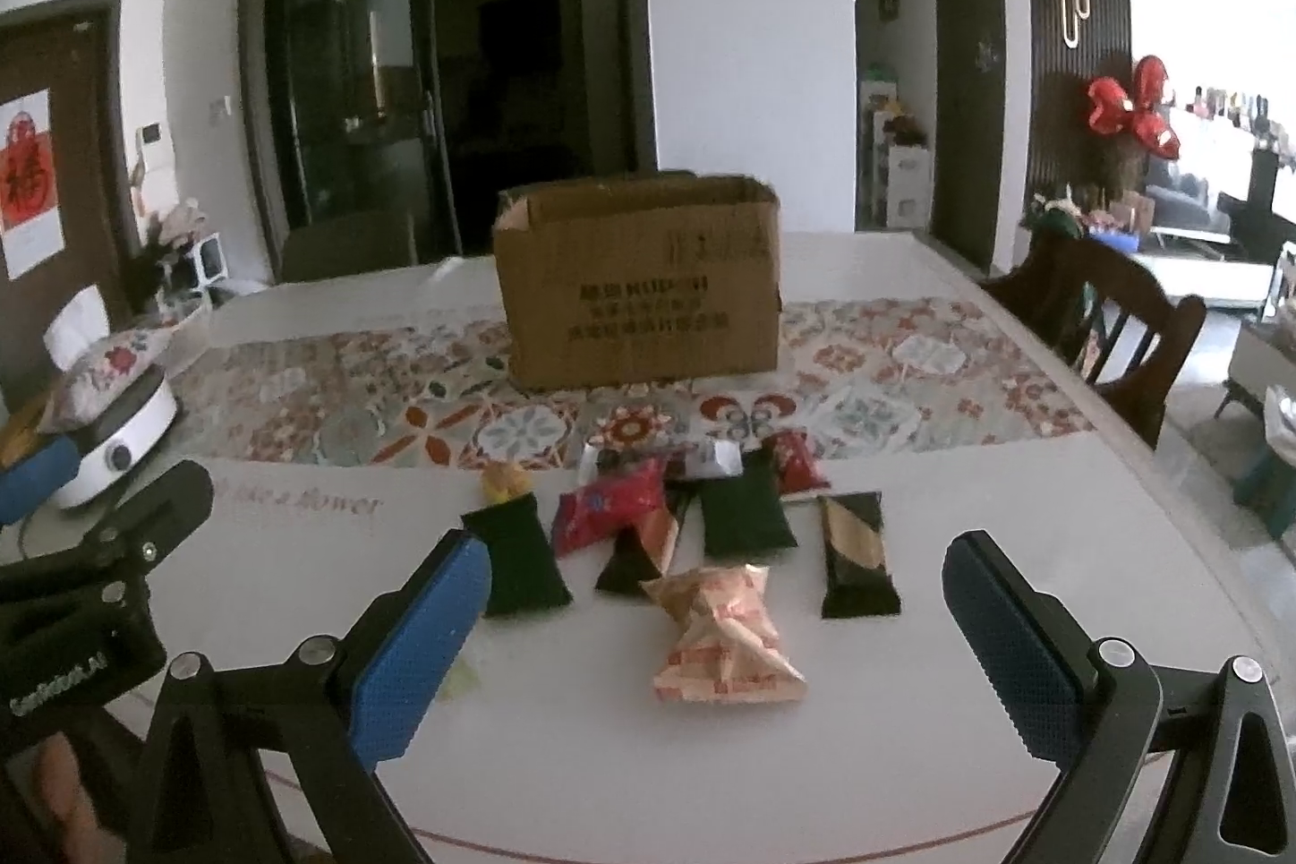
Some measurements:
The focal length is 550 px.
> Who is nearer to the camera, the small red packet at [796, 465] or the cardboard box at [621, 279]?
The small red packet is closer.
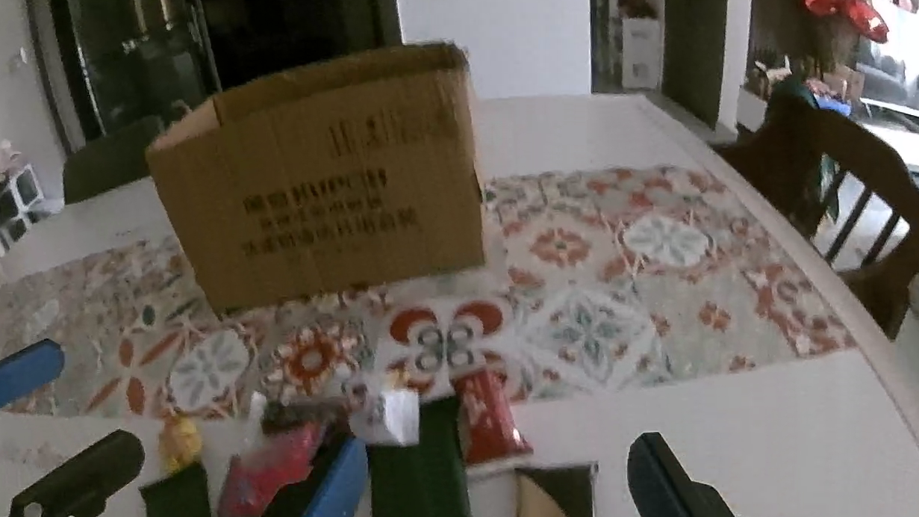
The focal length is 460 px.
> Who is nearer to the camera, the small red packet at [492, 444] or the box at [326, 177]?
The small red packet is closer.
